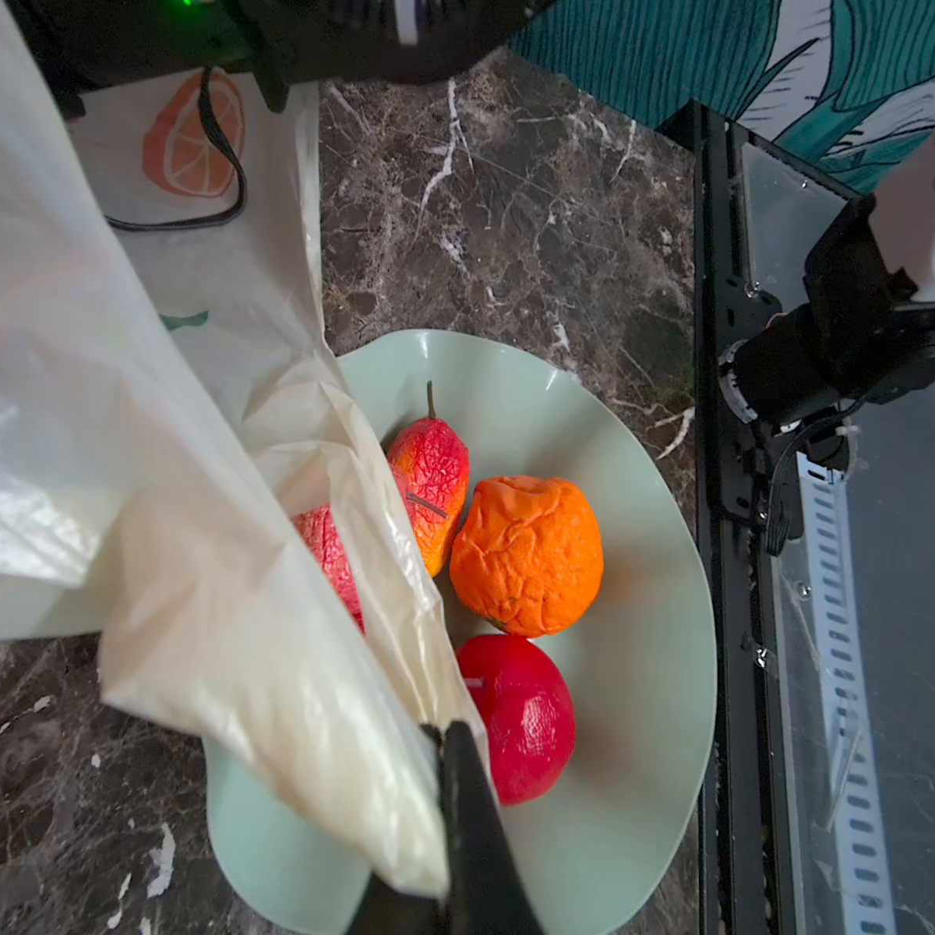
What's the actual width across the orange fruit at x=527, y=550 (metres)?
0.065 m.
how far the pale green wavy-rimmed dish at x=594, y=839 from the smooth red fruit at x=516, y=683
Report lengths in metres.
0.063 m.
